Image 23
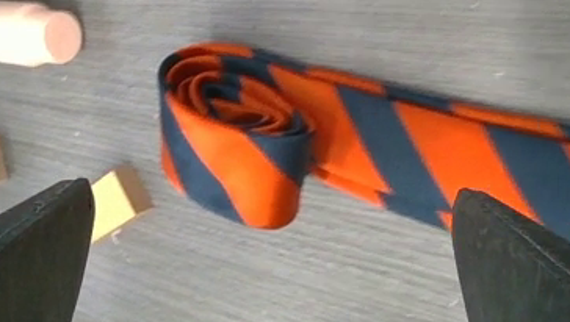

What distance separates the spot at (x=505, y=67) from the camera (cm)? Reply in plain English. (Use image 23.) The z-distance from the camera to the spot at (x=505, y=67) is 21.6 centimetres.
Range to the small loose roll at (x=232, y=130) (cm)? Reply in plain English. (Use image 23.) The photo places the small loose roll at (x=232, y=130) at a depth of 23.2 centimetres.
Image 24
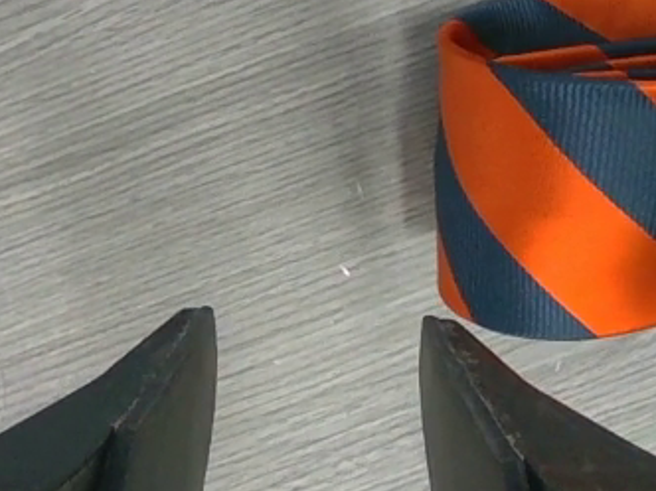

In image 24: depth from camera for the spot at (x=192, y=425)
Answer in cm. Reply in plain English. The range from the camera to the spot at (x=192, y=425) is 12.6 centimetres.
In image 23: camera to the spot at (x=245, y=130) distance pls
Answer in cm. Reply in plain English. Seen from the camera, the spot at (x=245, y=130) lies at a depth of 23.2 centimetres.
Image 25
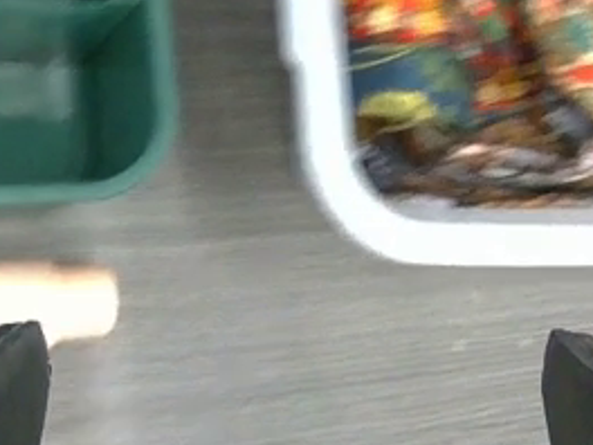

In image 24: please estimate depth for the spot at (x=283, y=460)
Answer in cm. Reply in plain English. Measured from the camera, the spot at (x=283, y=460) is 25.3 centimetres away.
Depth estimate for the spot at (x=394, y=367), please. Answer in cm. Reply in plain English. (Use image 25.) The photo places the spot at (x=394, y=367) at a depth of 40.6 centimetres.
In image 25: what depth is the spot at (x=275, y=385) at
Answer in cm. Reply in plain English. Measured from the camera, the spot at (x=275, y=385) is 38.5 centimetres away.
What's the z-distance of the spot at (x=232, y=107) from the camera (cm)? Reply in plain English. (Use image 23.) The distance between the lens and the spot at (x=232, y=107) is 25.5 centimetres.
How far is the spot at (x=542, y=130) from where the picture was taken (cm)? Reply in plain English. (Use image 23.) The spot at (x=542, y=130) is at a depth of 21.3 centimetres.
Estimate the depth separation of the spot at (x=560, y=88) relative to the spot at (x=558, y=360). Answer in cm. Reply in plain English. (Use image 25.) The difference in camera distance, the spot at (x=560, y=88) minus the spot at (x=558, y=360), is 27.3 centimetres.
